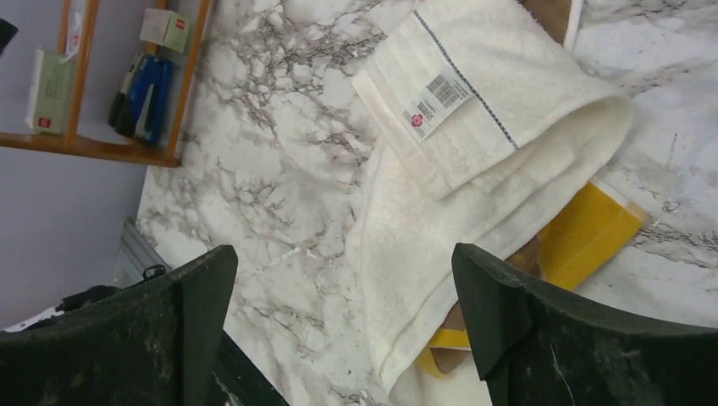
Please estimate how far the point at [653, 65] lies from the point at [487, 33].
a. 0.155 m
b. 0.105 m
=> b.
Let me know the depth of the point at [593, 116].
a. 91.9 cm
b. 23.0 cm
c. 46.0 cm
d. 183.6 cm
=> b.
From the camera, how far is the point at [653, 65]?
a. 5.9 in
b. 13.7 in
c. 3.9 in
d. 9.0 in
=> d.
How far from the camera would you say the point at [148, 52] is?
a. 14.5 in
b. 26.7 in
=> b.
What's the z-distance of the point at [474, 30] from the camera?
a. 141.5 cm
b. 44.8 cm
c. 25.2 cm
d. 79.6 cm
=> c.
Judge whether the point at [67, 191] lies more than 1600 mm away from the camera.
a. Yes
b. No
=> b.
